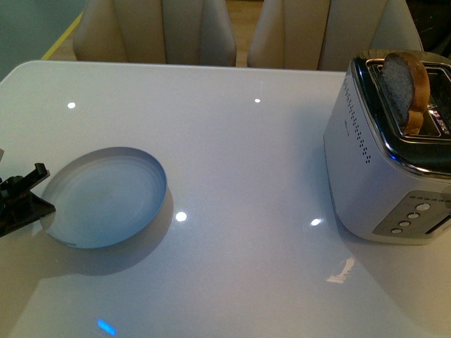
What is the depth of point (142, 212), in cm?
45.5
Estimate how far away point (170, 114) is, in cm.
62.8
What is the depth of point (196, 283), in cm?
40.3
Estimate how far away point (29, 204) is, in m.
0.36
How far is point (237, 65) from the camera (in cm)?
83.2
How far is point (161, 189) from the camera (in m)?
0.47
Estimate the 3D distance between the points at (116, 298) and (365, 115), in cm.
41.4
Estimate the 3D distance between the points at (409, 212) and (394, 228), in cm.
4.3
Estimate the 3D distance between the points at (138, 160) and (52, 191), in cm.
15.0
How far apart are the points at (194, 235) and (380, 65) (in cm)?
37.3
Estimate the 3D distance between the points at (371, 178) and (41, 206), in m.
0.48
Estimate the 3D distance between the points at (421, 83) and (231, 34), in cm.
60.3
